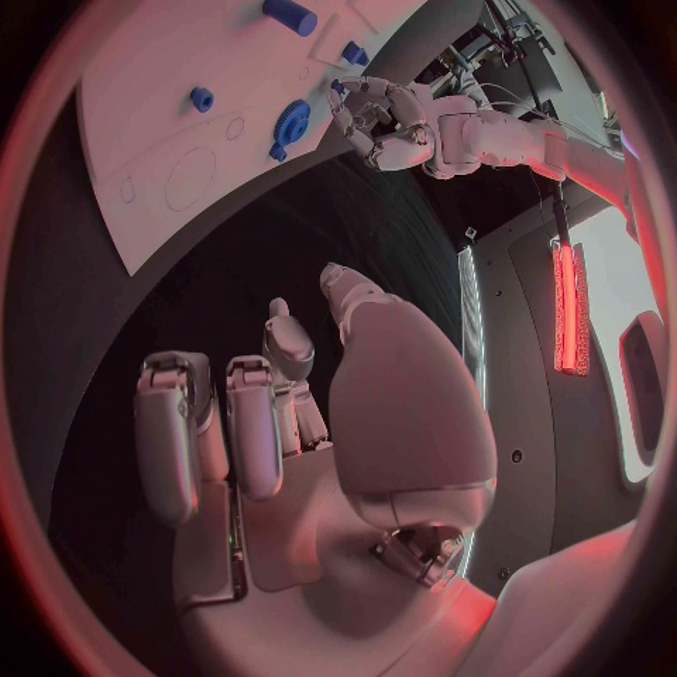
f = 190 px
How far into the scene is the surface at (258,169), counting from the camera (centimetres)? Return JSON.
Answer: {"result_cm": 22.8}
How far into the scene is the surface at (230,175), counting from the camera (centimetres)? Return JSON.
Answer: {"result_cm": 18.9}
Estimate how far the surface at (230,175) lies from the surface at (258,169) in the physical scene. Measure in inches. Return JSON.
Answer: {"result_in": 2.2}
